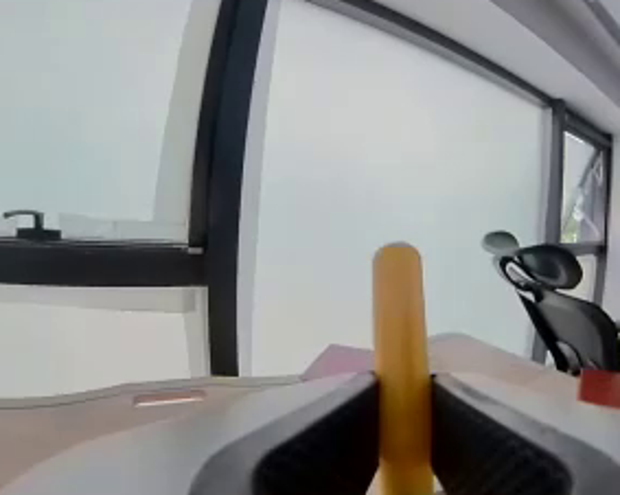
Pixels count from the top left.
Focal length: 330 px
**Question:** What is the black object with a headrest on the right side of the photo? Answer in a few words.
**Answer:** An office chair

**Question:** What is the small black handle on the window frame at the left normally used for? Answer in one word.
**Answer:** Opening

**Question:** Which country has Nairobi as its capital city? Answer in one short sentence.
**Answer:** Nairobi is the capital of Kenya.

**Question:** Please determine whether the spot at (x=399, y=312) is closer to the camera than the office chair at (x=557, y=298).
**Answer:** Yes

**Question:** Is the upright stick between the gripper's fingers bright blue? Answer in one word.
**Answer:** No

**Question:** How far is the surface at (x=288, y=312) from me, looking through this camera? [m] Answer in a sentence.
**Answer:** That's 1.061 metres.

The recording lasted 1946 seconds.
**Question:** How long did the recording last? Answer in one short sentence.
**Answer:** The recording lasted 1946 seconds.

